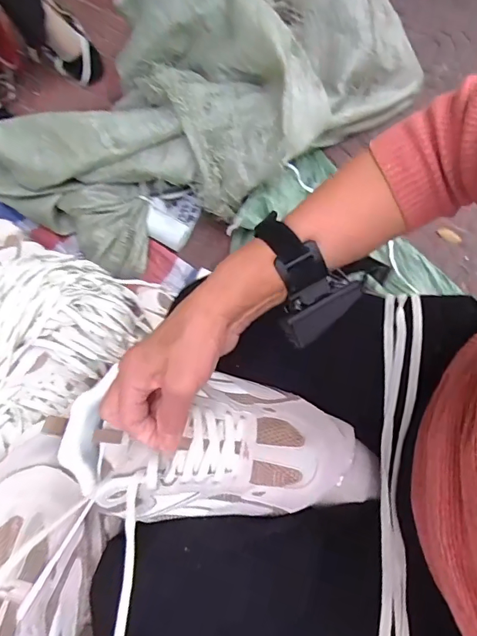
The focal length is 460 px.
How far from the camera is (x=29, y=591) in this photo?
1.287 ft

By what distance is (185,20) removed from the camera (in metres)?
0.791

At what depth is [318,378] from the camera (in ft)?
1.731

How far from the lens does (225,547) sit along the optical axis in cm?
40.4

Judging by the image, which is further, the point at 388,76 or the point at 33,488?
the point at 388,76

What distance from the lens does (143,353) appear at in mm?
331

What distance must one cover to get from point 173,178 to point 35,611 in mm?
652

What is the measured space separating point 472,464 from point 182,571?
0.249 metres

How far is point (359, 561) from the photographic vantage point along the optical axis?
385 mm

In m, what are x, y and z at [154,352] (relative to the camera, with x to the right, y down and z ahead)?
(-0.059, 0.023, 0.329)

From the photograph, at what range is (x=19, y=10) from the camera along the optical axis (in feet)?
2.769

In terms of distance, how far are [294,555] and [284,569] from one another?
1.3 cm

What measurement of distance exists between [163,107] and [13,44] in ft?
1.842

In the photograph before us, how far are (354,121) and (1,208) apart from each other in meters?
0.737

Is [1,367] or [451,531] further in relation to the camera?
[1,367]

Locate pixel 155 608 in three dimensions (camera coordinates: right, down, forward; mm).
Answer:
(-64, 229, 387)

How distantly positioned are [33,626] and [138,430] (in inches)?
6.96

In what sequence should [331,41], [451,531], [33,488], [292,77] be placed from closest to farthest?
1. [451,531]
2. [33,488]
3. [292,77]
4. [331,41]

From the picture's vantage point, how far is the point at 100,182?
2.773 feet

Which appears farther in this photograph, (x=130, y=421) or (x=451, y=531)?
(x=130, y=421)

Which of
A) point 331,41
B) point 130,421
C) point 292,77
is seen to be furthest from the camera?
point 331,41

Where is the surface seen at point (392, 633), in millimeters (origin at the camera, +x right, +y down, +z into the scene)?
(115, 234, 352)

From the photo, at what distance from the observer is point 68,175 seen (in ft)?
2.716
